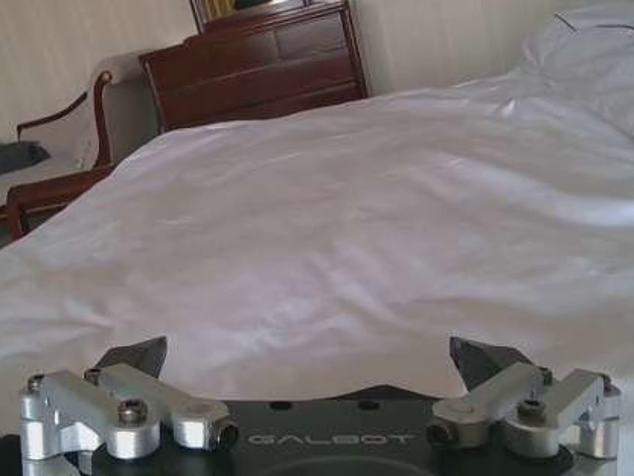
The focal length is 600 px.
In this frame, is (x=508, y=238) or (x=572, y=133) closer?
(x=508, y=238)

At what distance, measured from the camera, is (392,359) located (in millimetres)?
506

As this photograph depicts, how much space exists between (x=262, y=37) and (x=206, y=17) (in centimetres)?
60.3

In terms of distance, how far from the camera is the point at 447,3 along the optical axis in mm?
3297

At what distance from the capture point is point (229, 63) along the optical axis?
3097 mm

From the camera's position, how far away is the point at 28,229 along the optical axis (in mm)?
1892

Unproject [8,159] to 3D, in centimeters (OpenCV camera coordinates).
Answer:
(-191.0, -48.5, 356.5)

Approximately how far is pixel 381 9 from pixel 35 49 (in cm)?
218.8

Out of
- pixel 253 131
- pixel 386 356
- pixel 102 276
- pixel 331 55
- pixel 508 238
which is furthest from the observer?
pixel 331 55

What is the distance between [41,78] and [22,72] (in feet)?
0.46

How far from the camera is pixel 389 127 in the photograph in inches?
47.22

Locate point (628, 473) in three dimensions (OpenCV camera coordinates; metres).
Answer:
(0.166, 0.125, 0.332)

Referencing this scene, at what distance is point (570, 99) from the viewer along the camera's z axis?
106.3 cm

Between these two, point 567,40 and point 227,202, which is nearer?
point 227,202

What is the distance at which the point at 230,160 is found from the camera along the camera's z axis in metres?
1.23

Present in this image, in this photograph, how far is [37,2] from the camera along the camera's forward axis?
3546 mm

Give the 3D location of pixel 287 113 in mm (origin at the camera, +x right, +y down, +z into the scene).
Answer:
(-159, -661, 3152)

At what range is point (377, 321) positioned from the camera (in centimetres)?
56.2

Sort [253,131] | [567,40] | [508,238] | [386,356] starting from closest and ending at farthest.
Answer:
1. [386,356]
2. [508,238]
3. [567,40]
4. [253,131]

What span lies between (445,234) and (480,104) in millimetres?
654

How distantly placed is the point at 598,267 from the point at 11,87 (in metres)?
4.07

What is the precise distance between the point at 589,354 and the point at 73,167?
322.7cm

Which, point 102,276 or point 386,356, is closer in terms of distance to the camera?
point 386,356
